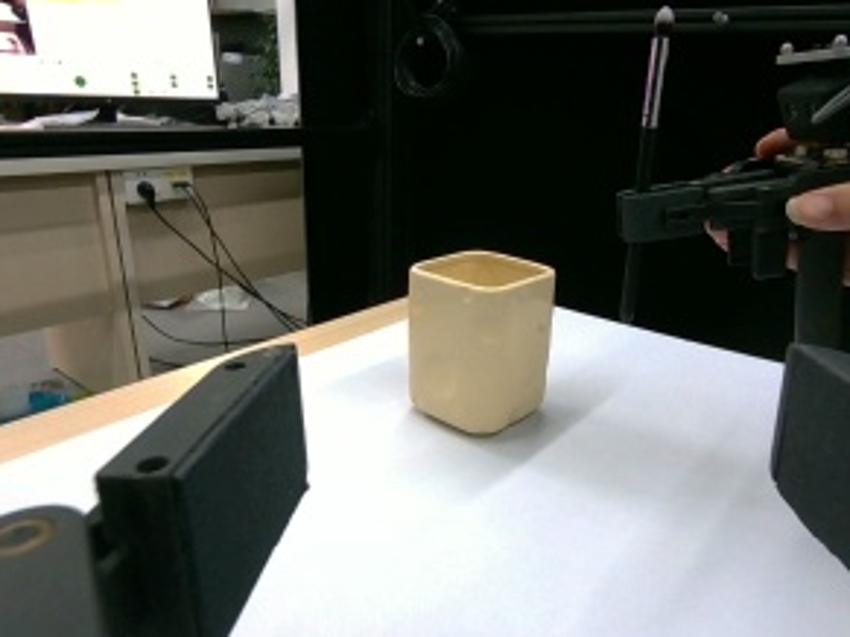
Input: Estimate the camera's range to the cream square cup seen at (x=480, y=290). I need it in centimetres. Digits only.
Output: 40.1
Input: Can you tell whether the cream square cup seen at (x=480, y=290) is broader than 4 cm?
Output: Yes
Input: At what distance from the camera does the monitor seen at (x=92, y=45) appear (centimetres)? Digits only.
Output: 169.6
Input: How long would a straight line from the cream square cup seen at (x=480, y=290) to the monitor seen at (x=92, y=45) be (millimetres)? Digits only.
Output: 1842
